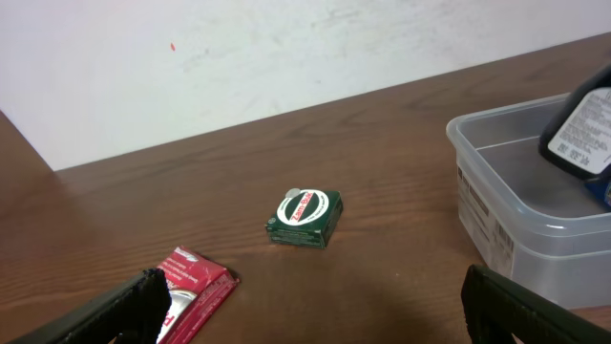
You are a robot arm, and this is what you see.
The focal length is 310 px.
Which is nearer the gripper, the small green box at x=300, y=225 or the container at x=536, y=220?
the container
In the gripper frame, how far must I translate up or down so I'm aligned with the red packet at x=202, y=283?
13.2 centimeters down
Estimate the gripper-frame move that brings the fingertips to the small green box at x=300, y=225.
0.7 centimeters to the left, 11.1 centimeters down, 18.3 centimeters forward
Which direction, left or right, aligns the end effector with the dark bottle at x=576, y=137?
right
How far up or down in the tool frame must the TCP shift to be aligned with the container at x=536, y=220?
2.7 centimeters down
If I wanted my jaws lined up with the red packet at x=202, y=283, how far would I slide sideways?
9.0 centimeters to the left
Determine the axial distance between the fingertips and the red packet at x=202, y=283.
approx. 12.8 centimeters
